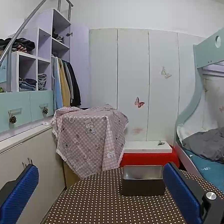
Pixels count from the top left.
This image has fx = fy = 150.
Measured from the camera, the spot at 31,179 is 0.092 m away.
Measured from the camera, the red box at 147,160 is 1.609 m away.
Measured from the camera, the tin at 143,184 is 0.426 m away.
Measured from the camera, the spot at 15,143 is 0.748 m away.
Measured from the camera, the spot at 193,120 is 1.828 m away.
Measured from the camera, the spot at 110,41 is 1.832 m away.
